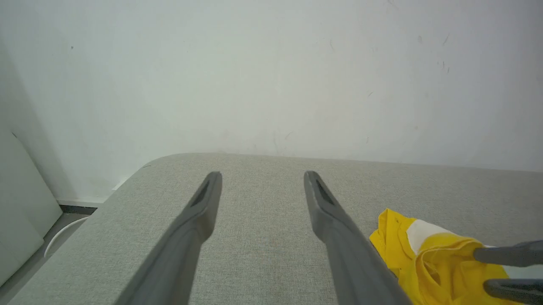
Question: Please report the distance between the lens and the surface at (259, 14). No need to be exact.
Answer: 47 cm

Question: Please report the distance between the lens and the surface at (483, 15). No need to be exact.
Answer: 45 cm

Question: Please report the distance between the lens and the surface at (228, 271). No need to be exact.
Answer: 22 cm

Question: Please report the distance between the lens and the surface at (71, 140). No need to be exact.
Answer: 65 cm

